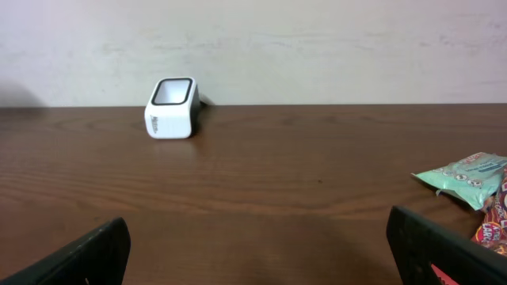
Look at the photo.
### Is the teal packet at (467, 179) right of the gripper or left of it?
Right.

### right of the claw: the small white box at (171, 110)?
No.

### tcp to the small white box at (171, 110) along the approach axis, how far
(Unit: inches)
15.1 inches.

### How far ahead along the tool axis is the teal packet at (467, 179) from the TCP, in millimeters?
196 millimeters.

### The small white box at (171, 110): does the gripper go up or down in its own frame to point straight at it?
Down.

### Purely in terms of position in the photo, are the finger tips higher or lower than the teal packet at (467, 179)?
Lower.

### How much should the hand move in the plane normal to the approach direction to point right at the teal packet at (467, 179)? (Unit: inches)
10.5 inches to the right, 4.0 inches down.

